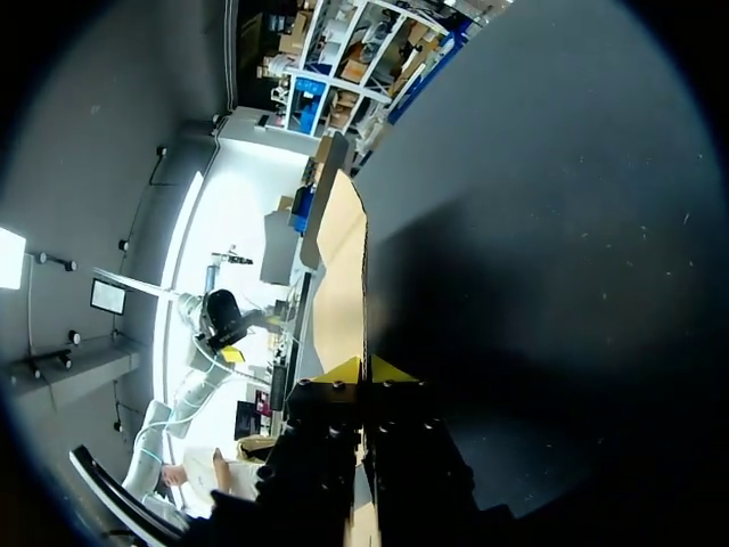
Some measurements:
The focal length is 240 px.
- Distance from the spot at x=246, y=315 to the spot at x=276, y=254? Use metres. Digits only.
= 2.80
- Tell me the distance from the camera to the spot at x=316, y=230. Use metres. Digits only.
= 1.82
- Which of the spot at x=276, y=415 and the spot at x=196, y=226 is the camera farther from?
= spot at x=196, y=226
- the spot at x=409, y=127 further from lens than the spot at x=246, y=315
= No
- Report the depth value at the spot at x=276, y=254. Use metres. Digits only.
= 3.05
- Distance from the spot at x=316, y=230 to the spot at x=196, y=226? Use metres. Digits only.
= 2.36
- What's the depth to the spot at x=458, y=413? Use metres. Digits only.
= 0.12
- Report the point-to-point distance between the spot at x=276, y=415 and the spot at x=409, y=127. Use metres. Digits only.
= 3.14
